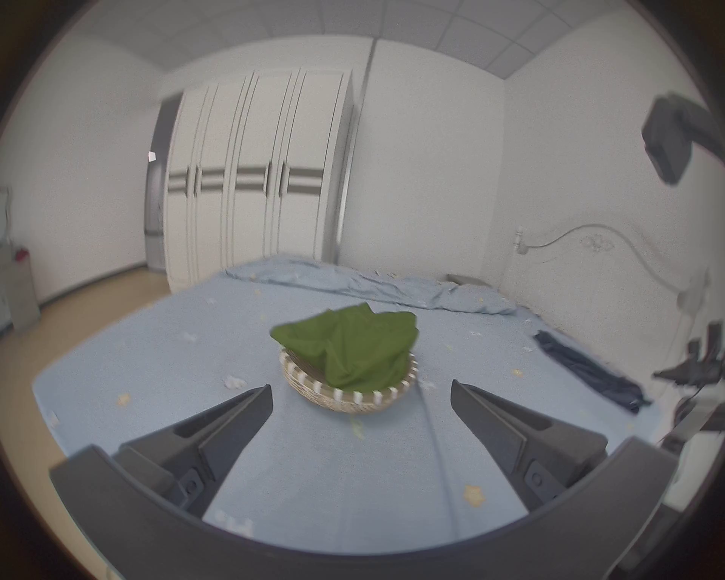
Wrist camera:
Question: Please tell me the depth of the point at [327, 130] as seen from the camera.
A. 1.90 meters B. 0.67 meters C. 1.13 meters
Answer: C

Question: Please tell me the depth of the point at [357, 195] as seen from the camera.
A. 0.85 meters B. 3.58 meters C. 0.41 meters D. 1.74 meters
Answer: D

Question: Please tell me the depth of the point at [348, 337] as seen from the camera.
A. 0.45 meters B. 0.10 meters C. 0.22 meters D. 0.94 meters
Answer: A

